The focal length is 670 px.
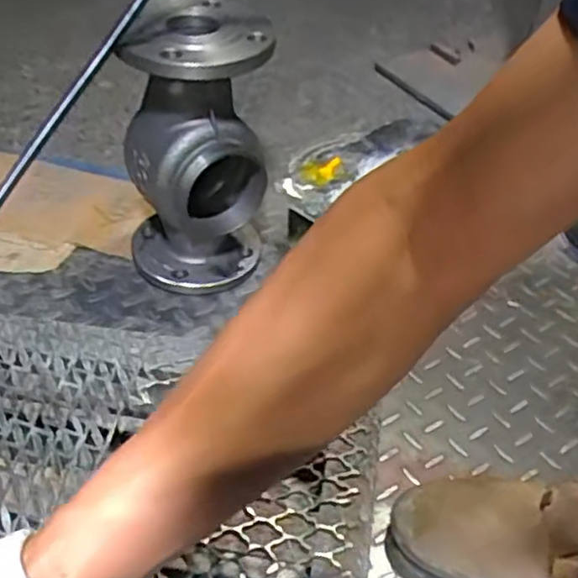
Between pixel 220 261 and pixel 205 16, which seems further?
pixel 220 261

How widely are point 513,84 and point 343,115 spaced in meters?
0.852

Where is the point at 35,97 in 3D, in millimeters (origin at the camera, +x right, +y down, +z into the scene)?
(-423, -319, 1126)

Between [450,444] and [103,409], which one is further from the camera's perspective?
[450,444]

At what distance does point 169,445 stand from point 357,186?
5.58 inches

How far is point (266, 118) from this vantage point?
1.193 m

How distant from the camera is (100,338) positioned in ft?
1.925

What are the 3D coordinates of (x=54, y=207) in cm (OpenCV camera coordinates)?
(-31.4, -10.8, 89.3)

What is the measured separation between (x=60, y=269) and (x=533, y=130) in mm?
676

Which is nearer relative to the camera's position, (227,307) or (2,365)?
(2,365)

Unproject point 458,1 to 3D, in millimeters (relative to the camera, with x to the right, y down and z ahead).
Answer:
(357, -606, 1474)

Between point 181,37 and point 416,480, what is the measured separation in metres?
0.462

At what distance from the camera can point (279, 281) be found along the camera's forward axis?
0.971ft

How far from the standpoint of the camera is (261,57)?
635mm

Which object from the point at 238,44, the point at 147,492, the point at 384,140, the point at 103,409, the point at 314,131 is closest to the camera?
the point at 147,492

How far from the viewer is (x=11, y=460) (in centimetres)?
49.5

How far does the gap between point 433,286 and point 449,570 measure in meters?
0.318

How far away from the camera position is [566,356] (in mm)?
732

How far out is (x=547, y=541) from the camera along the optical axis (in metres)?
0.498

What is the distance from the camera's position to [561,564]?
0.486 m

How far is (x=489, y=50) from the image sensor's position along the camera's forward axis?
130.1cm

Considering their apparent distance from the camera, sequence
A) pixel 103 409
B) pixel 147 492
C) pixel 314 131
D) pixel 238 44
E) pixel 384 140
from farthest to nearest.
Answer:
pixel 314 131, pixel 384 140, pixel 238 44, pixel 103 409, pixel 147 492

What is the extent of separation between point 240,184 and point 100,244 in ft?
0.676
